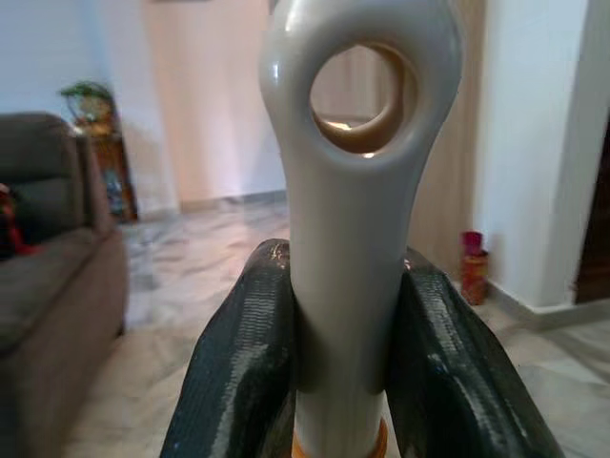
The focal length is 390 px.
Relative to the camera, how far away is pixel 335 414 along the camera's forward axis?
0.081m

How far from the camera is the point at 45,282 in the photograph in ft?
3.083

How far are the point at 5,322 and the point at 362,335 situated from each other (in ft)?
3.230

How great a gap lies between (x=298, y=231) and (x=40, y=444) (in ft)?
3.654

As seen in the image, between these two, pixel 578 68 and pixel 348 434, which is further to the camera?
pixel 578 68

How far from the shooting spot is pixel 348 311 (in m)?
0.068

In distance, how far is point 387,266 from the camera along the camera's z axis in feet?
0.219

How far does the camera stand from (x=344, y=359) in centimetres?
7.3

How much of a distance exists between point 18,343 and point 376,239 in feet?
3.292

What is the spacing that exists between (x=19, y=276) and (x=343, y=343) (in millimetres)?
1111

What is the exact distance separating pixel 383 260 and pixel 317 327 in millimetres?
17

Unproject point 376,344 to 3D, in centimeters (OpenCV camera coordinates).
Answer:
(1.3, 2.3, 7.4)

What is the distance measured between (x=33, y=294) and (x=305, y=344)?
1040mm

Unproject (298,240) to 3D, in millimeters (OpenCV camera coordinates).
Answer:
(-2, 3, 66)

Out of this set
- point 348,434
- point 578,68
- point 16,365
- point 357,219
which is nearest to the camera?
point 357,219

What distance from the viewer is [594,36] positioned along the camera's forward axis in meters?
1.141

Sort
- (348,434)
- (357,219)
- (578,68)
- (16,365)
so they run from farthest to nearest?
(578,68), (16,365), (348,434), (357,219)

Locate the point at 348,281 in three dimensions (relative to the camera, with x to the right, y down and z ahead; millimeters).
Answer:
(7, 9, 65)

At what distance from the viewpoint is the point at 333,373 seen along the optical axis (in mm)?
75

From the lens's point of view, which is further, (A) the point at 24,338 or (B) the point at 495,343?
(A) the point at 24,338

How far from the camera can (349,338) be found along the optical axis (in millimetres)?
71

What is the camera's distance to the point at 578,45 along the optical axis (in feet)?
3.790
